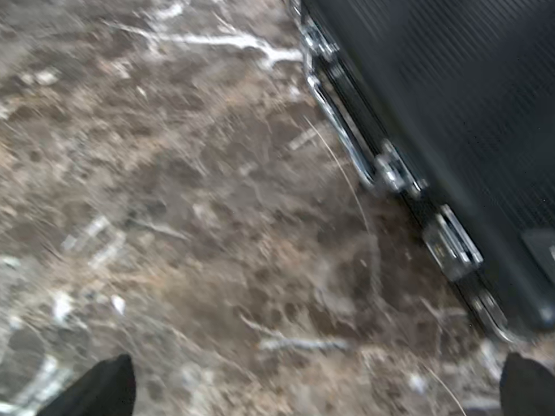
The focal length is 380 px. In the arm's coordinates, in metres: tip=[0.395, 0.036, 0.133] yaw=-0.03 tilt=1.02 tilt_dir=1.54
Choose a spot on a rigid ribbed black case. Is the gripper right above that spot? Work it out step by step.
Rigid ribbed black case: at (540, 89)
Spot straight below the gripper: (311, 389)
Offset right in the picture ≈ 0.125 m
Offset up in the picture ≈ 0.134 m
Picture right, in the arm's axes = (cos(yaw), sin(yaw)) = (cos(-0.03), sin(-0.03)) = (1.000, -0.030)
Picture up, in the arm's axes = (-sin(yaw), cos(yaw)) = (0.030, 1.000)
Move = offset right * picture right + offset up * picture up = 0.125 * (1.000, -0.030) + 0.134 * (0.030, 1.000) = (0.129, 0.130) m
Target = tip + move = (0.395, 0.036) + (0.129, 0.130) = (0.524, 0.166) m
Length of the move = sqrt(0.129^2 + 0.130^2) = 0.183 m
Lined up (within 0.02 m)? 0.183 >= 0.02, so no
